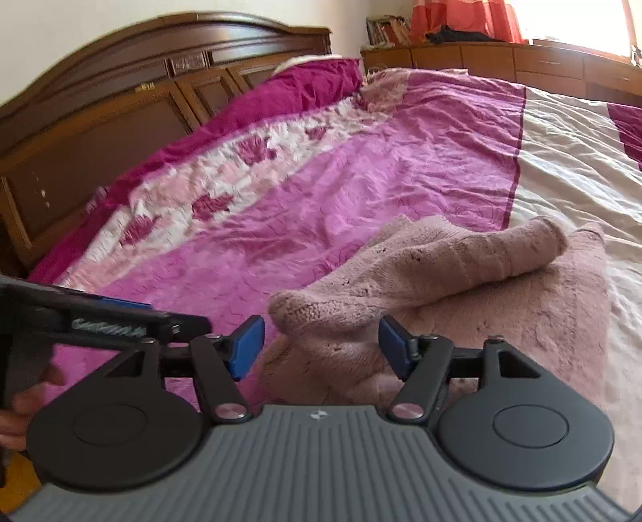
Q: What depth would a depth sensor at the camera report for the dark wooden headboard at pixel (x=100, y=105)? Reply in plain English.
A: Somewhere near 29.1 inches.
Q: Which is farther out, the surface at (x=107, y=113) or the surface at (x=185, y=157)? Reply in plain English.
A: It's the surface at (x=107, y=113).
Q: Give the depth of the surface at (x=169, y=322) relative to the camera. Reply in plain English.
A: It's 5.6 inches away.
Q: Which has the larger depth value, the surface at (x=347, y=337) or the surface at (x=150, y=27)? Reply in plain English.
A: That would be the surface at (x=150, y=27).
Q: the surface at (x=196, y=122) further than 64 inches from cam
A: No
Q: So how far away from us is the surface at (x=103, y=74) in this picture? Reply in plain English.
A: Roughly 29.1 inches.
